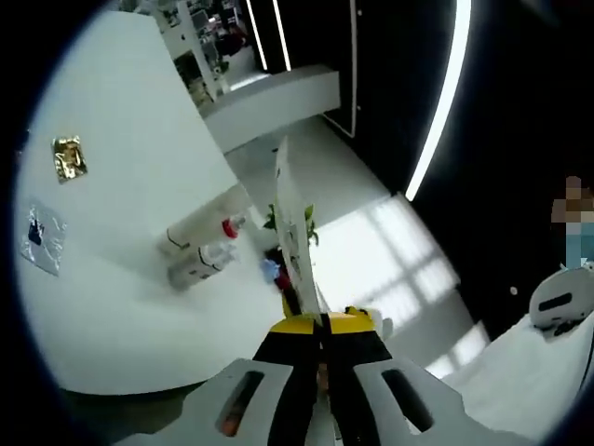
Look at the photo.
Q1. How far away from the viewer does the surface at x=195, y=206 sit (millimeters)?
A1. 504 millimeters.

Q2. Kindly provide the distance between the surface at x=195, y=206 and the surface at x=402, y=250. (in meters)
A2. 2.475 meters.

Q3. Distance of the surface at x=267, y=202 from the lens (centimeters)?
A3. 288.4 centimeters.

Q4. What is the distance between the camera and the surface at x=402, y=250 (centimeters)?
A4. 229.4 centimeters.

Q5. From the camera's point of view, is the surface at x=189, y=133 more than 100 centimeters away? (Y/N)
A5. N.

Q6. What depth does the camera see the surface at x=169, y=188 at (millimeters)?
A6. 391 millimeters.

